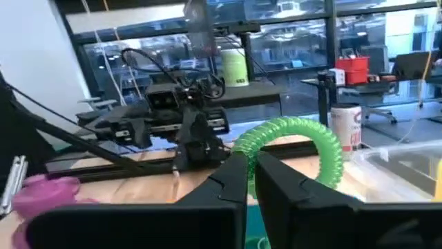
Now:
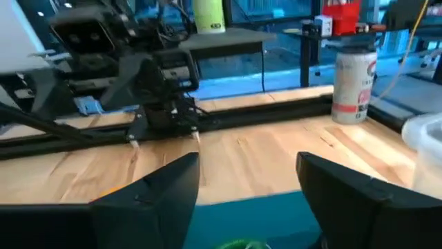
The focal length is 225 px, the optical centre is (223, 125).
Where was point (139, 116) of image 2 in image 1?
[179, 153]
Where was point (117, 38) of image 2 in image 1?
[180, 100]
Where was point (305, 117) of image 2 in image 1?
[311, 155]
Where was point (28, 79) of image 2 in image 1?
[129, 125]
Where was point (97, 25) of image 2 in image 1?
[171, 94]
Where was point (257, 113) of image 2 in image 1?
[271, 151]
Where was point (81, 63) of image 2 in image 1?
[158, 115]
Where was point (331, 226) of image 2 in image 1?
on the gripper
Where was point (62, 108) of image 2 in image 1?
[146, 143]
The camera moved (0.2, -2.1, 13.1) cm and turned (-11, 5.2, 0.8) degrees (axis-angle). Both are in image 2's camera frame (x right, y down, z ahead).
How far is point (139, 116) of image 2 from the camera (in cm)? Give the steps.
In image 1: (179, 153)
Lens distortion: small
With the camera's turn undone = (179, 153) rotated by (11, -5.2, -0.8) degrees = (158, 111)
Parallax in x = 158 − 139 = 19 px
Pixels from centre = 158 − 223 = -65 px
Depth = (focal length × move right − pixels from centre × move ahead) / parallax = (225 × 0.2 − (-65) × 13.1) / 19 = (45 − (-851.5)) / 19 = 896.5 / 19 = 47.2 cm
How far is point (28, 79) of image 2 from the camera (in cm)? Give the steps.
In image 1: (129, 125)
Lens distortion: small
With the camera's turn undone = (129, 125) rotated by (11, -5.2, -0.8) degrees = (102, 82)
Parallax in x = 102 − 28 = 74 px
Pixels from centre = 102 − 223 = -121 px
Depth = (focal length × move right − pixels from centre × move ahead) / parallax = (225 × 0.2 − (-121) × 13.1) / 74 = (45 − (-1585.1)) / 74 = 1630.1 / 74 = 22.0 cm
